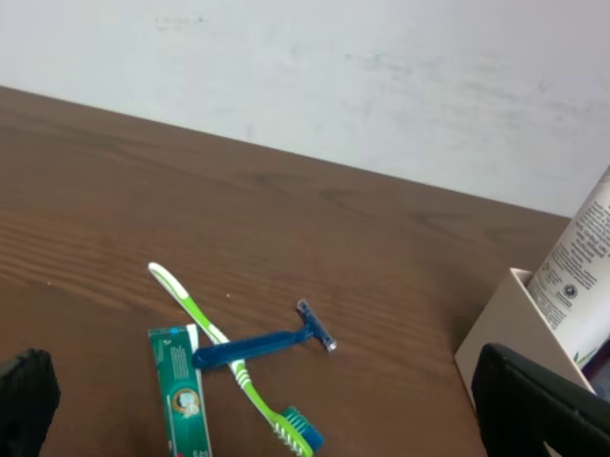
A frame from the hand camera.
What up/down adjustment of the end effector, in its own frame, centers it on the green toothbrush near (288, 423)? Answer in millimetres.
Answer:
Move 154 millimetres down.
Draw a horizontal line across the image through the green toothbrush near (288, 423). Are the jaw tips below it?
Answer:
No.
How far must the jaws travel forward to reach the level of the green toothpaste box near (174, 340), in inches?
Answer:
I'd say 6.1 inches.
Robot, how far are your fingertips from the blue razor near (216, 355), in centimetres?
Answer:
Estimated at 20.0 centimetres.
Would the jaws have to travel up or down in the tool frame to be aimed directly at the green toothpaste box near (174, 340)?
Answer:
Move down.
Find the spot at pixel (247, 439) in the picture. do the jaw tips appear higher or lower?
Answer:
In the picture, the jaw tips appear higher than the spot at pixel (247, 439).
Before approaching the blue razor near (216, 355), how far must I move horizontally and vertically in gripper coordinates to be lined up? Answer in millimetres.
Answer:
It's 24 millimetres left and 136 millimetres down in the gripper's frame.
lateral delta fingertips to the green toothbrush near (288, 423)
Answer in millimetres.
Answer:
20 millimetres right, more or less.
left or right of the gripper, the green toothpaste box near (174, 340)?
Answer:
Left, as far as I can tell.
